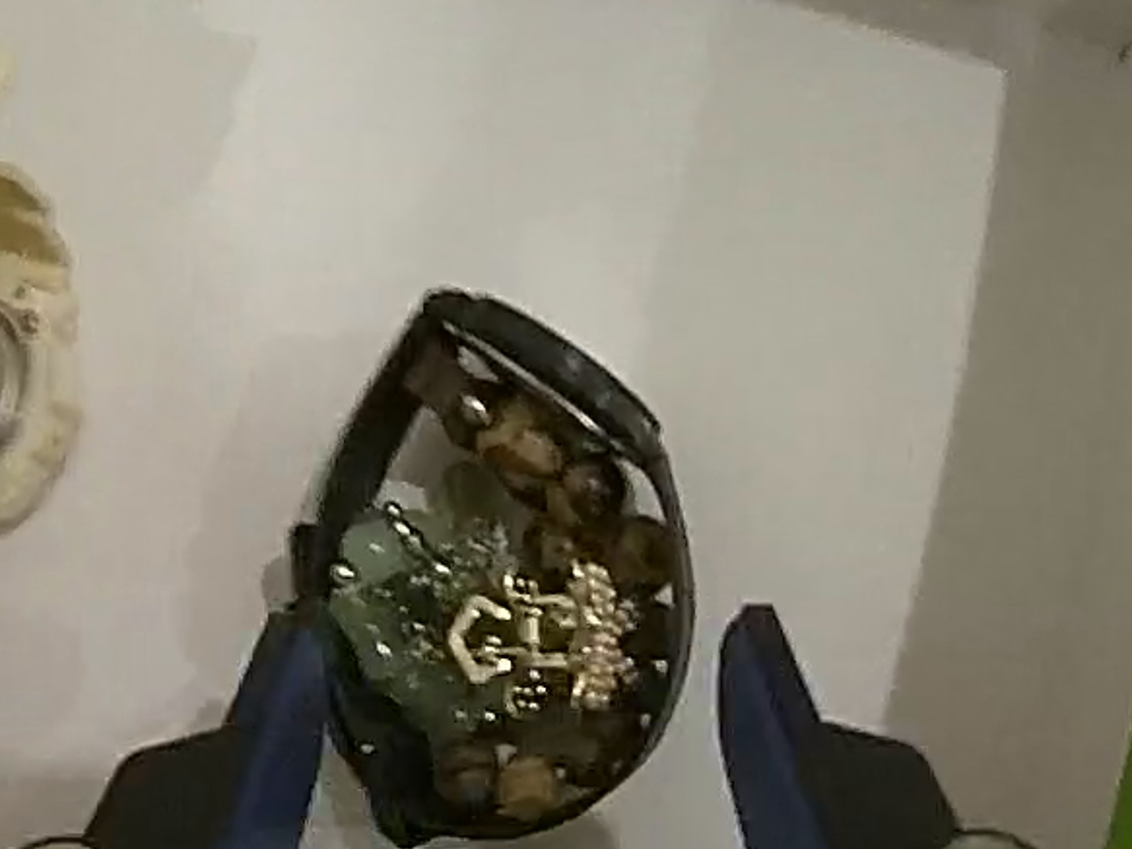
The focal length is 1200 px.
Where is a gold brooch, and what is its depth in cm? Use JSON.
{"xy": [531, 632], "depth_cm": 15.2}
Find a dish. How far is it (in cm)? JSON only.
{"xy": [550, 360], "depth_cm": 15.3}
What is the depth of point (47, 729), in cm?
17.0
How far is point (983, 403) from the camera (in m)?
0.183
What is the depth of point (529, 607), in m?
0.154
